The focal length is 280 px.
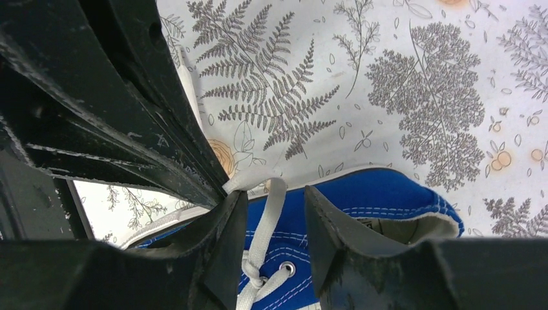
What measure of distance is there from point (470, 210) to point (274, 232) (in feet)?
0.511

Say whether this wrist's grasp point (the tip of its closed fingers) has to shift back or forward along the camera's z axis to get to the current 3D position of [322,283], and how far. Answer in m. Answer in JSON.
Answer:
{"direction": "back", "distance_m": 0.057}

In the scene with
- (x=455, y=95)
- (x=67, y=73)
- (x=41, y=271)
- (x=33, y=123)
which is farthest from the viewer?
(x=455, y=95)

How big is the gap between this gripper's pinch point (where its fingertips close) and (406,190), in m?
0.078

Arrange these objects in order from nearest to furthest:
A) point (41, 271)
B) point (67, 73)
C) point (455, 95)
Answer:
1. point (41, 271)
2. point (67, 73)
3. point (455, 95)

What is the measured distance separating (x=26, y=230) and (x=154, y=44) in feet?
0.791

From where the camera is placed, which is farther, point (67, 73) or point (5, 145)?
point (5, 145)

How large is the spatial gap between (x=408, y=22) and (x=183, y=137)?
206mm

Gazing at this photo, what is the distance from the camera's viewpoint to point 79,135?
10.6 centimetres

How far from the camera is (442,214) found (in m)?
0.137

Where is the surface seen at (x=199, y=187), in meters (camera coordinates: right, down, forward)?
(-0.034, 0.013, 0.122)

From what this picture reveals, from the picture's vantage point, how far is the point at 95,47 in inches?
2.90

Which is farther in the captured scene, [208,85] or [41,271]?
[208,85]

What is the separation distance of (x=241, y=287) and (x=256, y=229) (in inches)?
1.34

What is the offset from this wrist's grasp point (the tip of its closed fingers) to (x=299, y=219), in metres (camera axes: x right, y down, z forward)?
(0.015, 0.019, 0.023)

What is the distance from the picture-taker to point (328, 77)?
0.734 ft

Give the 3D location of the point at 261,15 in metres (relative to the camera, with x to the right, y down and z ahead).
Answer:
(-0.013, -0.118, 0.230)

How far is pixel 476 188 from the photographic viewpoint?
21.3 cm

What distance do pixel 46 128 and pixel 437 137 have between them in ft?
0.785

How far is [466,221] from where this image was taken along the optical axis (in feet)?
0.696

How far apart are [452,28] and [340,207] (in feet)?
0.579

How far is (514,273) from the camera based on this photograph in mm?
31

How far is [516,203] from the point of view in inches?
8.28

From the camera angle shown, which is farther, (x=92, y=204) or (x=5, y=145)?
(x=92, y=204)

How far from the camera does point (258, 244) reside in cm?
16.2

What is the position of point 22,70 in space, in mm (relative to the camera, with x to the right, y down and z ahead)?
(-57, -20, 61)

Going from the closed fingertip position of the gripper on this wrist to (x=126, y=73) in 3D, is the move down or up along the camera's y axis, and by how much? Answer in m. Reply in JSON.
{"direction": "up", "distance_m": 0.045}
